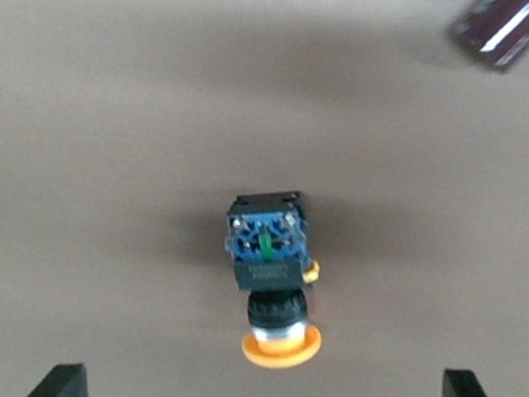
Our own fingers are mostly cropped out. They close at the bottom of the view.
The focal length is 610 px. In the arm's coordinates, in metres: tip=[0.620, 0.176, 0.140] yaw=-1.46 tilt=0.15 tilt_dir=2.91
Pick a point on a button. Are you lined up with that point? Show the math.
Button: pixel (270, 255)
Going straight down, the gripper lands at: (295, 231)
Error right in the image ≈ -0.011 m
Error up in the image ≈ -0.012 m
Image right, in the arm's axes = (cos(yaw), sin(yaw)) = (cos(-1.46), sin(-1.46)) = (0.111, -0.994)
Image up, in the arm's axes = (-sin(yaw), cos(yaw)) = (0.994, 0.111)
Move = error right * image right + error up * image up = -0.011 * (0.111, -0.994) + (-0.012) * (0.994, 0.111) = (-0.013, 0.010) m
New position = tip + move = (0.620, 0.176) + (-0.013, 0.010) = (0.607, 0.186) m
Length of the move = sqrt((-0.013)^2 + 0.010^2) = 0.016 m
Lined up (within 0.02 m)? 0.016 < 0.02, so yes
